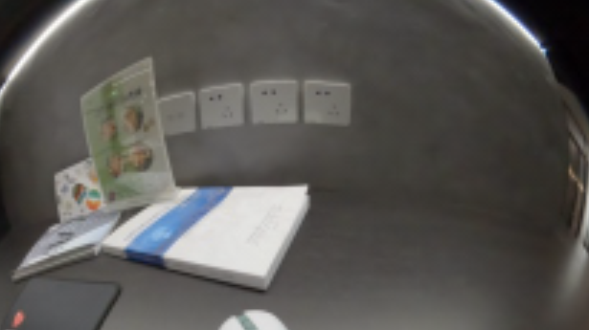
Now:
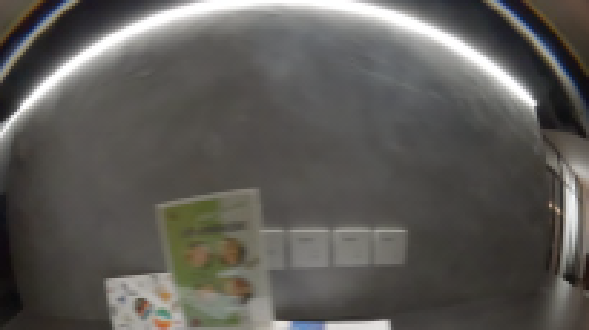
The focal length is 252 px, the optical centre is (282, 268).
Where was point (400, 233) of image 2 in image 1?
[340, 88]
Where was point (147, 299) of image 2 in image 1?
[83, 184]
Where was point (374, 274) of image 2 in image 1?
[307, 135]
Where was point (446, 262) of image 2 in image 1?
[418, 137]
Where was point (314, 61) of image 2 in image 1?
out of view
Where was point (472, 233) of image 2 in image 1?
[457, 112]
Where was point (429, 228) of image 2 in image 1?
[386, 88]
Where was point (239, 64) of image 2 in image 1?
out of view
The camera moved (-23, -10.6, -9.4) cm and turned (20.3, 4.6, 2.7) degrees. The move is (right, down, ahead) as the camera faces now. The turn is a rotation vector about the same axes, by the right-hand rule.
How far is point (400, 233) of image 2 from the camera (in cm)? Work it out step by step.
Same point in image 1: (340, 88)
Lens distortion: too large to triangulate
Estimated depth: about 56.9 cm
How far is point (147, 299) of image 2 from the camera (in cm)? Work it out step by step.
Same point in image 1: (83, 184)
Lens distortion: too large to triangulate
Estimated depth: about 56.0 cm
